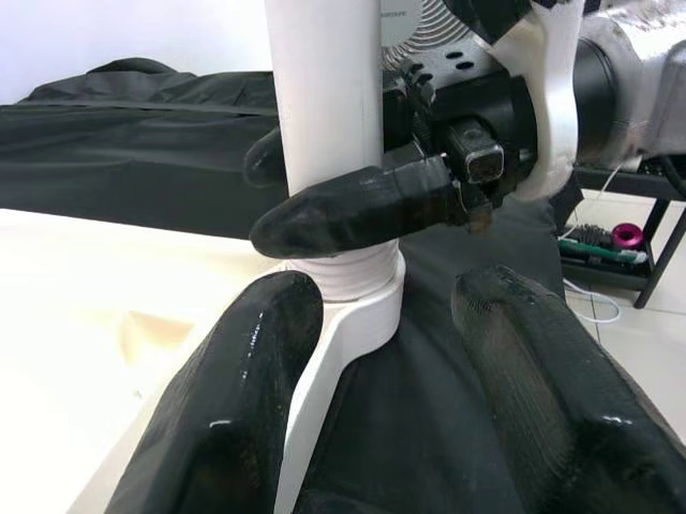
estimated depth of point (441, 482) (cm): 15.8
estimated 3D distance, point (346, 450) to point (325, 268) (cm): 7.3
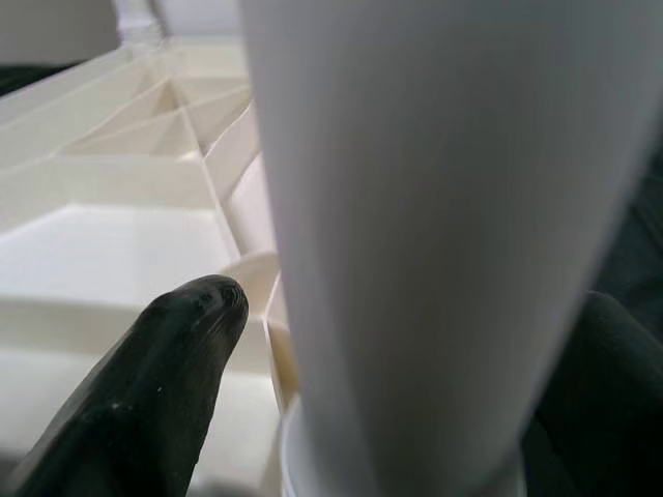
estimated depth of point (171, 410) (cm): 6.1
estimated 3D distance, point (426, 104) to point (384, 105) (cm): 0.6
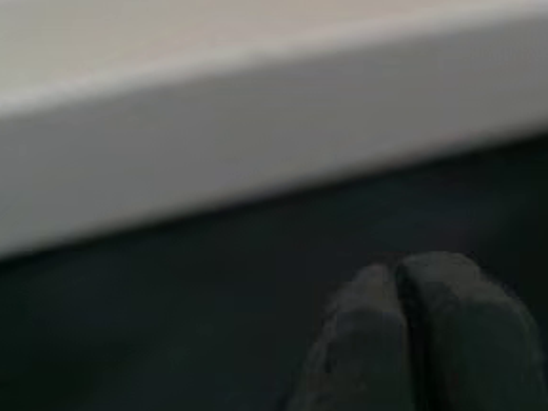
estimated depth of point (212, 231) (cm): 14.2
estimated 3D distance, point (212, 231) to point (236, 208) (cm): 1.0
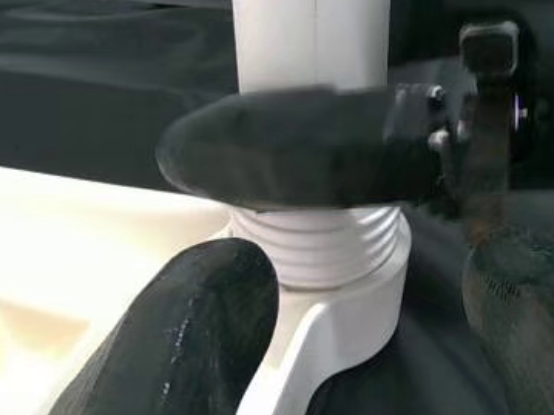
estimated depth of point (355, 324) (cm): 19.2
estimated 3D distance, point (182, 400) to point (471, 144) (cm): 8.6
